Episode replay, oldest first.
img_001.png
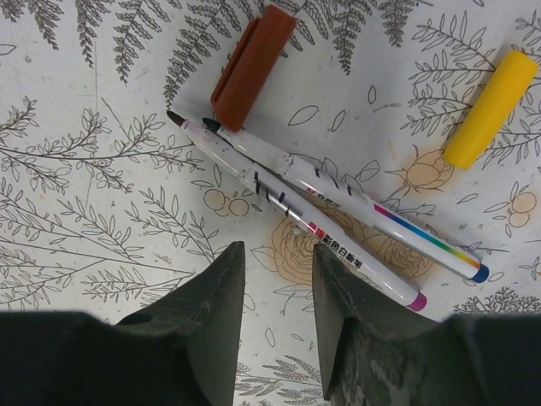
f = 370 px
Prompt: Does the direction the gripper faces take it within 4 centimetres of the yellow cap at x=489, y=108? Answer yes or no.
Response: no

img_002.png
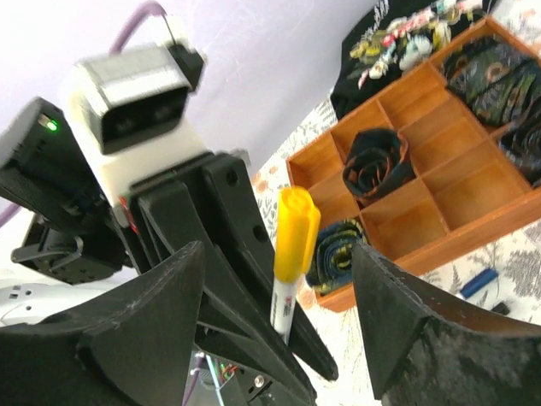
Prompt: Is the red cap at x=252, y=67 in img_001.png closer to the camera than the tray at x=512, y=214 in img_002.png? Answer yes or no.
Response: yes

